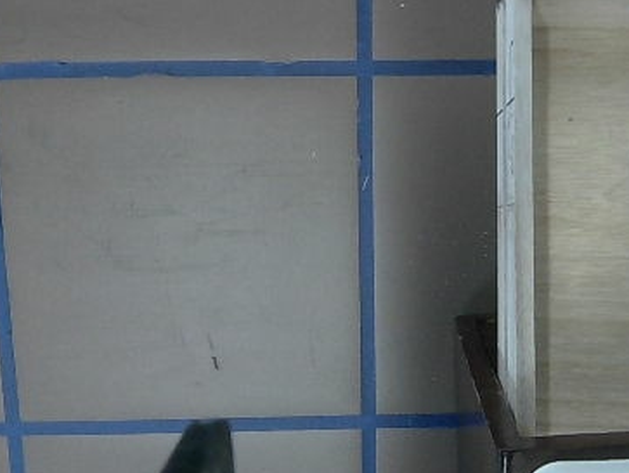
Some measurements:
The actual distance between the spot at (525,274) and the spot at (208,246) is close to 24.0 centimeters.
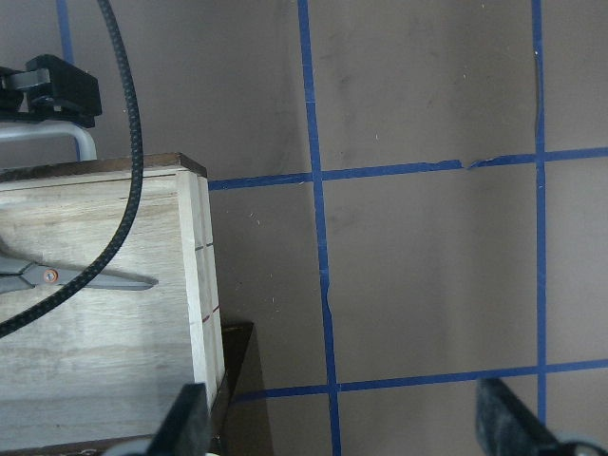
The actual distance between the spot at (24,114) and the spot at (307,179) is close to 25.8 centimeters.
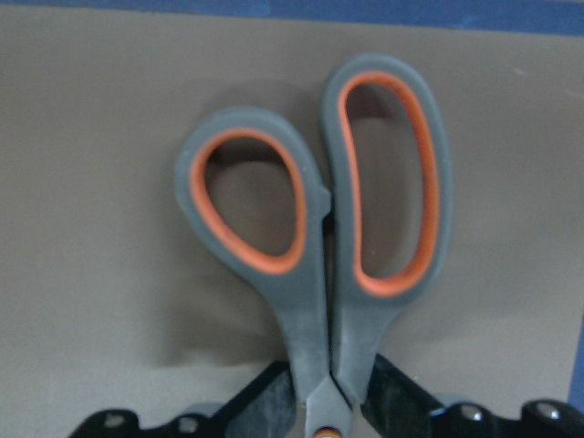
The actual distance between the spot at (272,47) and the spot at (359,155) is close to 4.1 centimeters.
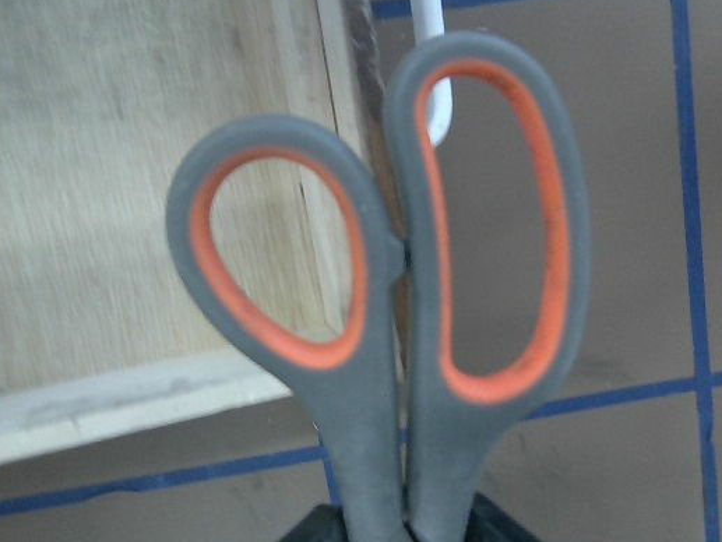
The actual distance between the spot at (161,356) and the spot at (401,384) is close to 13.8 centimeters.
